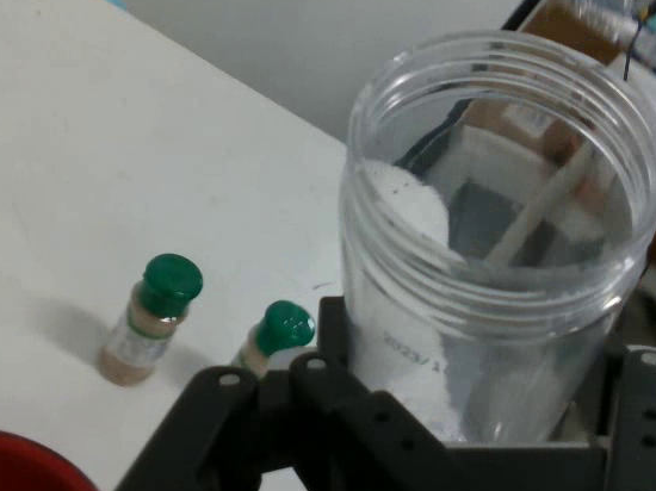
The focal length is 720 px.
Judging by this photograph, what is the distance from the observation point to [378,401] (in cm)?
12.0

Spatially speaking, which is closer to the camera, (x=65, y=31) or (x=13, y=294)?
(x=13, y=294)

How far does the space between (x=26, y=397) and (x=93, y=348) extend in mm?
59

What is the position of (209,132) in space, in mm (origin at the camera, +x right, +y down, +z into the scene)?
(-121, -116, 742)

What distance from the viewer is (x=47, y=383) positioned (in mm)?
469

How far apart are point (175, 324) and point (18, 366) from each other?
0.339ft

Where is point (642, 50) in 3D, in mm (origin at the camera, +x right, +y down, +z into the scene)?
(563, -350, 1300)

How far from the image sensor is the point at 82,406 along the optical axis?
47.0 cm

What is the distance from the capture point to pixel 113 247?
1.883ft

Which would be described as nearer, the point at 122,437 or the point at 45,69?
the point at 122,437

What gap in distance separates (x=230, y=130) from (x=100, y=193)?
198 mm

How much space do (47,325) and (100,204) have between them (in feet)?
0.441

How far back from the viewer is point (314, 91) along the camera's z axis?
114.8 cm

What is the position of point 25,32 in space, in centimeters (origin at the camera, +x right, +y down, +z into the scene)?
(-28.7, -20.3, 69.7)

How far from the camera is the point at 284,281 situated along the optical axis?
64.8 centimetres

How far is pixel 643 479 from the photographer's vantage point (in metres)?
0.104

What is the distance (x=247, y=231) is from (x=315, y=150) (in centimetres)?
19.1

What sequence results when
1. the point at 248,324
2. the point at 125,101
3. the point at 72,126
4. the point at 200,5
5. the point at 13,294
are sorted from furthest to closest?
the point at 200,5, the point at 125,101, the point at 72,126, the point at 248,324, the point at 13,294

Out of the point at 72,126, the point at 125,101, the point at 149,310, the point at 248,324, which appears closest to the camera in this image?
the point at 149,310

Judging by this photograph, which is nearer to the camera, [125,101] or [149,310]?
[149,310]

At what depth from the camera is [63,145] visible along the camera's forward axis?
24.44 inches

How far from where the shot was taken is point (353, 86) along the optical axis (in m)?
1.144

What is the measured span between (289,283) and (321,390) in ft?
1.697
